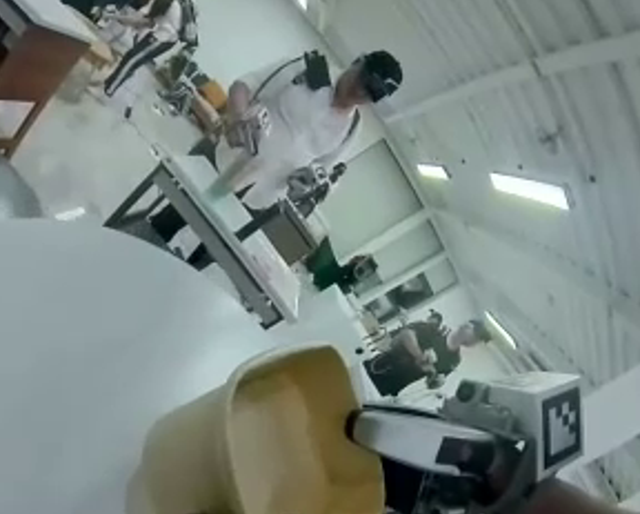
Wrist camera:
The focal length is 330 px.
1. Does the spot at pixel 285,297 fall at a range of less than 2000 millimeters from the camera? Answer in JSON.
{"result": true}
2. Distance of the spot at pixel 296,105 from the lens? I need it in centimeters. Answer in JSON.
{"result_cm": 138.4}
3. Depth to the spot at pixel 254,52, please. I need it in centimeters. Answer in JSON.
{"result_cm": 544.9}
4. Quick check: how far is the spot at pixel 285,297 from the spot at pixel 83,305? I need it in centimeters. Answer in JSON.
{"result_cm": 104.3}
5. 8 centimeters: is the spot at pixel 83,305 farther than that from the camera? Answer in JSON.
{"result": true}
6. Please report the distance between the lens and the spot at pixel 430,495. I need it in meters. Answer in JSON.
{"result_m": 0.209}
